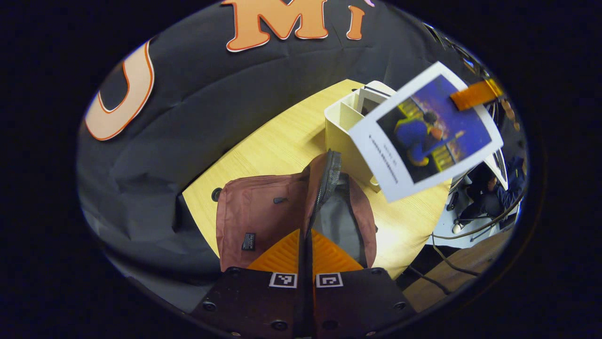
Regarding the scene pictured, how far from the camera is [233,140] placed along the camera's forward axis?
52.9cm

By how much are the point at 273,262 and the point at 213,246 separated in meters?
0.449

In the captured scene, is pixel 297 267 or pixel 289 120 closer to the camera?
pixel 297 267

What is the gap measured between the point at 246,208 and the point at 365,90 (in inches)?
18.12

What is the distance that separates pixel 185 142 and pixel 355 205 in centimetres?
52.3

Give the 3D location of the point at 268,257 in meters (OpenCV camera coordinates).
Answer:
(-0.023, 0.070, 0.092)

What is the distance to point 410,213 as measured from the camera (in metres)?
0.370

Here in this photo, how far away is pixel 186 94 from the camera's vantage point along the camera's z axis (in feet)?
0.815

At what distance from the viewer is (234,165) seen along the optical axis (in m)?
0.525

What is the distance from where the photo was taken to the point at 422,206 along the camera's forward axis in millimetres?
370

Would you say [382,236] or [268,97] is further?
[268,97]

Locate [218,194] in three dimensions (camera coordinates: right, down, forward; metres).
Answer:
(-0.287, 0.087, 0.472)

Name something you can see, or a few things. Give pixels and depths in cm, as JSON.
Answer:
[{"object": "open maroon fabric schoolbag", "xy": [263, 212], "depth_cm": 34.3}, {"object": "wooden tabletop", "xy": [282, 141], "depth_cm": 55.9}]

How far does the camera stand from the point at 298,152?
52.6 centimetres

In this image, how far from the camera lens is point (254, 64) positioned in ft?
1.012

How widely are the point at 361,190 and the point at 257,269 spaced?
0.354 meters

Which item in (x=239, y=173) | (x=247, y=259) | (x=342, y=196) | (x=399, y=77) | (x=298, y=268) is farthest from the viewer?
(x=399, y=77)

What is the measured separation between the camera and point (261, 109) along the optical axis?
50.8 cm
